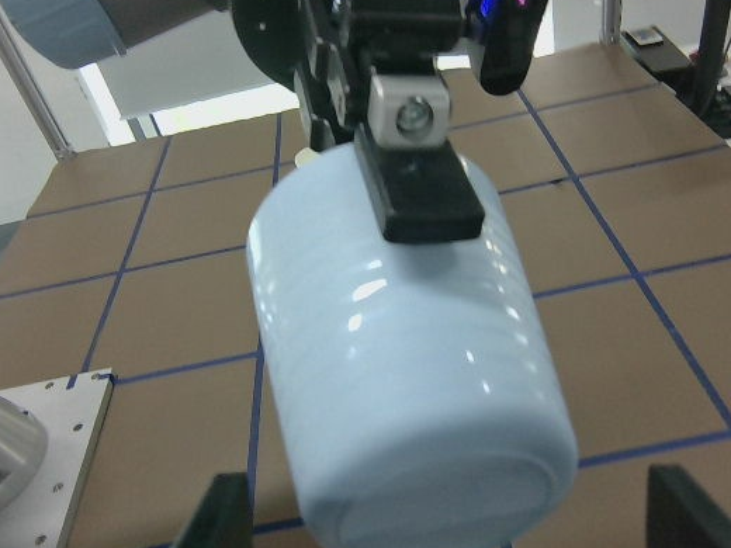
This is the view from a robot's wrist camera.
(1) What's the range from the camera to pixel (x=605, y=120)? Measure in cm.
Solution: Roughly 109.7 centimeters from the viewpoint.
(2) Estimate how far from the lens pixel (x=679, y=243) is. Measure in cm.
Solution: I'd say 82.8 centimeters.
(3) What is the distance between the camera and pixel (x=702, y=538)? Measure in cm.
Solution: About 11.6 centimeters from the camera.
(4) Does pixel (x=700, y=412) appear deeper in the image than pixel (x=58, y=193)? Write 1 for yes and 0 for no.
Solution: 0
(5) camera to pixel (x=515, y=35) distance pls
Measure in cm.
Solution: I'd say 26.3 centimeters.
(6) How far away from the viewer does pixel (x=232, y=162) sit? Measure in cm.
Solution: It's roughly 125.0 centimeters from the lens.
